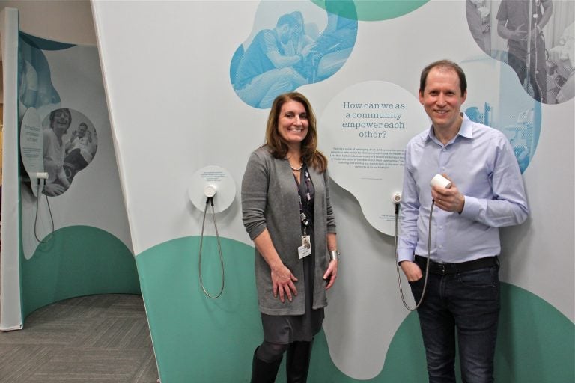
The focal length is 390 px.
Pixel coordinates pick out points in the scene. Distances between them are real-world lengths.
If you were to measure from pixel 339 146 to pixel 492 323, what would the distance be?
931mm

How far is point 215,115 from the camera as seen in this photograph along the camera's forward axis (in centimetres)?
183

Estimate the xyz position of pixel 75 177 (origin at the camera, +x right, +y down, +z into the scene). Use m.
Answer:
(-1.80, -0.12, 3.30)

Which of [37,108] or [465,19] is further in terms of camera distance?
[37,108]

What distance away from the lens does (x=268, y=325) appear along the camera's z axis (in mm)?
1562

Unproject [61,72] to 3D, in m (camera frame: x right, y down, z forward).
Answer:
(-1.87, -0.98, 3.19)

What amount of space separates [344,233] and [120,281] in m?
2.51

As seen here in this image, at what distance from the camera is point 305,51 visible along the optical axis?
1.77m

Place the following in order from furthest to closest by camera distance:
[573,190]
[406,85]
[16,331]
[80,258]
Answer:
[80,258], [16,331], [406,85], [573,190]

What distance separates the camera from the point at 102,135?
11.0 ft

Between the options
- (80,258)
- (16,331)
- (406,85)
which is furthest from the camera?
(80,258)

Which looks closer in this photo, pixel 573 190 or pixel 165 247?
pixel 573 190

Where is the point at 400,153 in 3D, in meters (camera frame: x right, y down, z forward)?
(0.51, -0.17, 1.74)

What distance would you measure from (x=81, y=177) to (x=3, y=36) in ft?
3.82

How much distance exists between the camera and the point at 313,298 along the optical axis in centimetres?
159

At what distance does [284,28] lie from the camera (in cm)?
177

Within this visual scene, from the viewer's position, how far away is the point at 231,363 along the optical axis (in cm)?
196

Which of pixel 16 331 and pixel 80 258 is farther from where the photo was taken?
pixel 80 258

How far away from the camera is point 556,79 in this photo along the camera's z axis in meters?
1.46

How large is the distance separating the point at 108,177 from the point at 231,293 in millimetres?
2059

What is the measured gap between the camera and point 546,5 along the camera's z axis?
1466 mm

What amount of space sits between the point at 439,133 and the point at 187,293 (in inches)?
54.3

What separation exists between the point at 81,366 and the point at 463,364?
2.10 m
